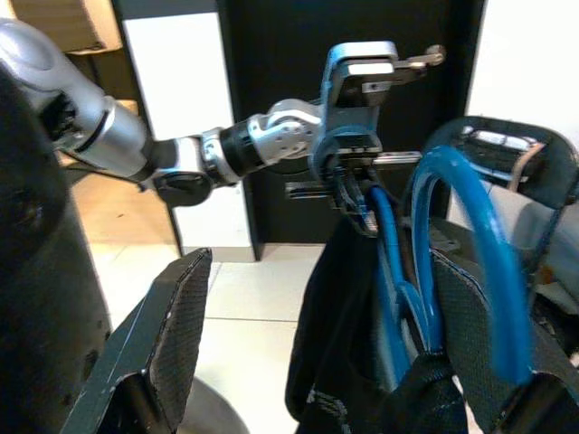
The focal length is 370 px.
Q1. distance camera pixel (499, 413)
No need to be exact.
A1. 7 centimetres.

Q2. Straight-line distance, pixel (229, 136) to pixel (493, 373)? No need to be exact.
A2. 37 centimetres.

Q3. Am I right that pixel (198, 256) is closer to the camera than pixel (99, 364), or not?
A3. No.

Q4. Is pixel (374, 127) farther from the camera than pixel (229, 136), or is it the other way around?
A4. Pixel (229, 136).

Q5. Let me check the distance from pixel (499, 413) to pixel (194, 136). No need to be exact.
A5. 39 centimetres.

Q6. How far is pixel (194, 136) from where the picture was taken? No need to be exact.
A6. 41 centimetres.

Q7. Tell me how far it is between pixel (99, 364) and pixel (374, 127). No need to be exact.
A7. 28 centimetres.

